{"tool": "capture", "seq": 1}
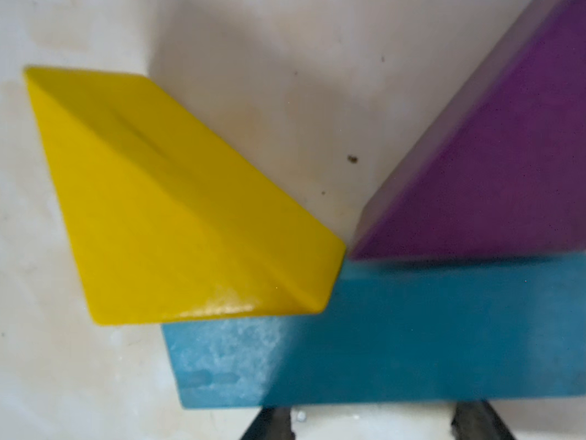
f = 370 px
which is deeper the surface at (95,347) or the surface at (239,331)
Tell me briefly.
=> The surface at (95,347) is the farther one.
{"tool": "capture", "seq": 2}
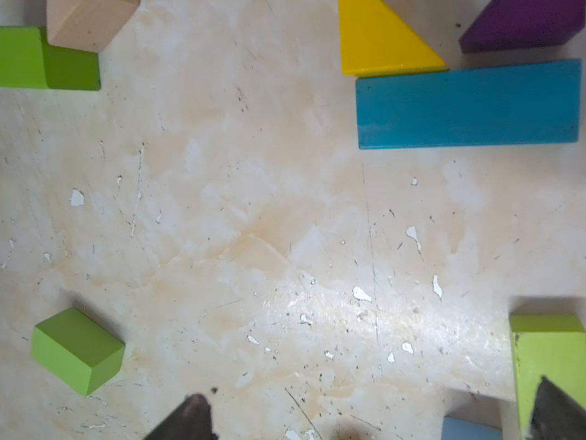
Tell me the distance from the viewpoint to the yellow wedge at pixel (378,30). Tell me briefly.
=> Somewhere near 13.8 cm.
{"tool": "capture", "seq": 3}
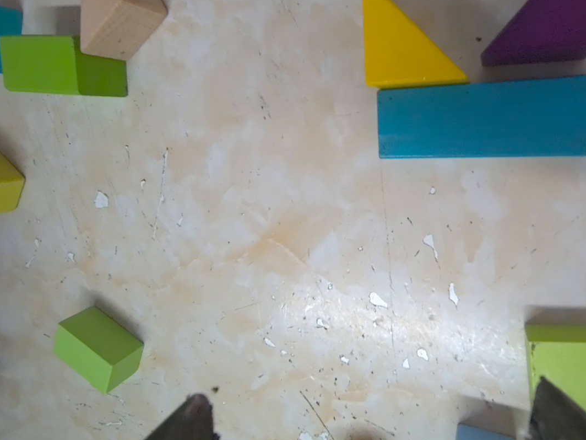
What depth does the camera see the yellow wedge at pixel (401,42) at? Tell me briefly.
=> Depth: 14.0 cm.
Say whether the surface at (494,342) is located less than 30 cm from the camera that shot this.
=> yes
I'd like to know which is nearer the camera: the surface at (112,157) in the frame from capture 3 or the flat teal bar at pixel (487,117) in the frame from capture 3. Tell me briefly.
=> The flat teal bar at pixel (487,117) in the frame from capture 3 is nearer.
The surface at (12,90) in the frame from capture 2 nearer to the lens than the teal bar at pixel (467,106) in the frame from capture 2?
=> no
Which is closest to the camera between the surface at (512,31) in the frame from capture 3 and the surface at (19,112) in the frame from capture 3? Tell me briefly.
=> The surface at (512,31) in the frame from capture 3 is nearer.
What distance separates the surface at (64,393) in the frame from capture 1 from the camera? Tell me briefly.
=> I'd estimate 12.6 cm.
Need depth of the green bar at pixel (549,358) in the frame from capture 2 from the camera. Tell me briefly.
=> The green bar at pixel (549,358) in the frame from capture 2 sits about 14.3 cm away.
